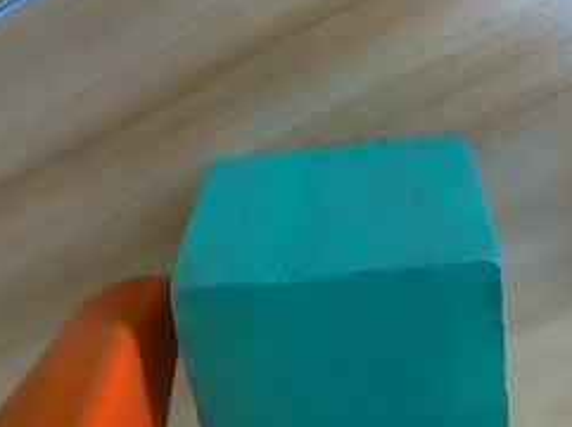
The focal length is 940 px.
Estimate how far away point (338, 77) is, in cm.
14.2
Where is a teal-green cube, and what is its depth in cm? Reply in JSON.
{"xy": [338, 297], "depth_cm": 11.1}
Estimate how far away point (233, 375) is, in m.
0.114
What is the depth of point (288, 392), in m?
0.116
